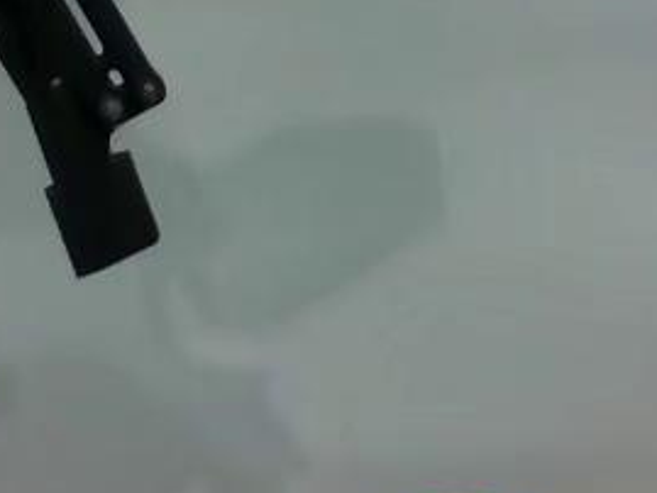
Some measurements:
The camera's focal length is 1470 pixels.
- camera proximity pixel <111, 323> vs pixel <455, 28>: Pixel <111, 323>
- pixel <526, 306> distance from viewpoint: 42.8 centimeters
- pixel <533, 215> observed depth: 45.6 centimeters
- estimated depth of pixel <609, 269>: 44.2 centimeters
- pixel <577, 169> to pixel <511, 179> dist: 2.3 centimeters
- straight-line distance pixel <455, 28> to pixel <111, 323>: 18.4 centimeters
